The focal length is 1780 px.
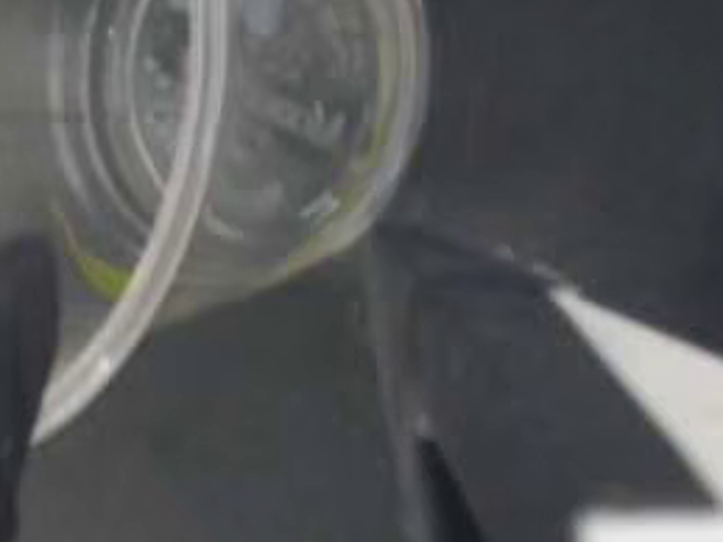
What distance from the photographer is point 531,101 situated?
0.223m

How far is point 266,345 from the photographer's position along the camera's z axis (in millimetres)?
244

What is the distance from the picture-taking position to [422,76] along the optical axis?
0.758 ft

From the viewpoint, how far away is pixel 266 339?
0.244m

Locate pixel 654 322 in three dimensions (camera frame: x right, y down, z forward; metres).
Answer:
(0.034, 0.006, 0.213)

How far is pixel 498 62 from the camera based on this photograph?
0.739 ft

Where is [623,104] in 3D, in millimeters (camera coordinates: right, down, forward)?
(31, -20, 216)

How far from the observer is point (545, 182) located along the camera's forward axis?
0.727ft

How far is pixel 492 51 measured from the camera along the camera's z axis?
0.226 metres

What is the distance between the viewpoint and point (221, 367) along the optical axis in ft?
0.813

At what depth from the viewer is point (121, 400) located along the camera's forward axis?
0.258 metres
